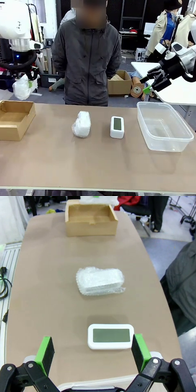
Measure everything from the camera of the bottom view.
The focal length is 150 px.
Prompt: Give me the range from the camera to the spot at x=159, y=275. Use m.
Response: About 1.79 metres

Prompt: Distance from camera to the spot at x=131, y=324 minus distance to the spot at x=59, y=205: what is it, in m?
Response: About -1.94 metres

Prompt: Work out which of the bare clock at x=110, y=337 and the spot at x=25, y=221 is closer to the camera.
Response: The bare clock at x=110, y=337

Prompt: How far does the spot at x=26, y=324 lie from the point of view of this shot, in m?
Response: About 0.45 metres

